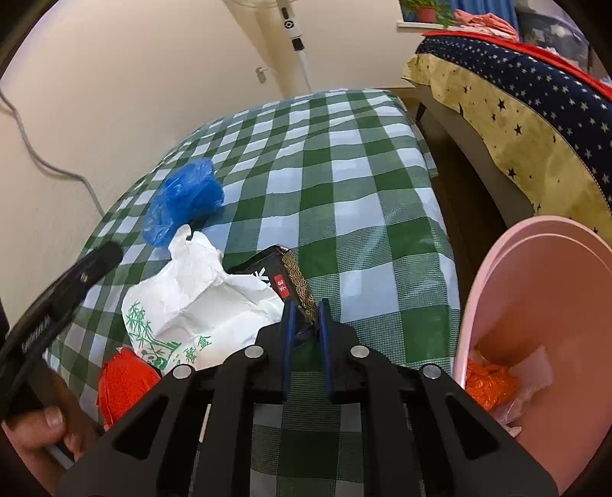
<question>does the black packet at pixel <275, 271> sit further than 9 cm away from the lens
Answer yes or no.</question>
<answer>Yes</answer>
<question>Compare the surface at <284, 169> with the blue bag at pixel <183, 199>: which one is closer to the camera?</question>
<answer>The blue bag at pixel <183, 199></answer>
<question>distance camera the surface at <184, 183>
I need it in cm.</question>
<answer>16.1 cm</answer>
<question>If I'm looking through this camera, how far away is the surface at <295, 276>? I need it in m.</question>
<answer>0.137 m</answer>
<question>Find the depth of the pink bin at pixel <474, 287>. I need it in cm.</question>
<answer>10.9 cm</answer>
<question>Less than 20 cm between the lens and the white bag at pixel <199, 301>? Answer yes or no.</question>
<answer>Yes</answer>
